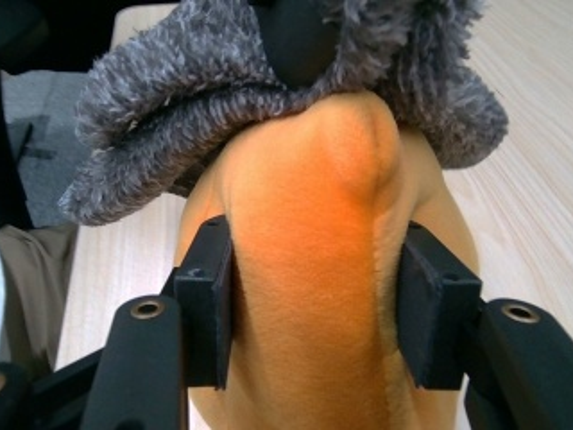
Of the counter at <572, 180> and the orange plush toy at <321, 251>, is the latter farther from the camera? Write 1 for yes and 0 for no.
0

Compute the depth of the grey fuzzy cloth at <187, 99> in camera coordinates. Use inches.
4.0 in

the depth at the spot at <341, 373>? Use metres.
0.079 m

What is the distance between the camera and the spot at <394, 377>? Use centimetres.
8.2 cm

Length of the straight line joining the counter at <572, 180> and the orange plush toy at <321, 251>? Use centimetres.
28.9 cm

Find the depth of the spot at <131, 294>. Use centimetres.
21.2 cm

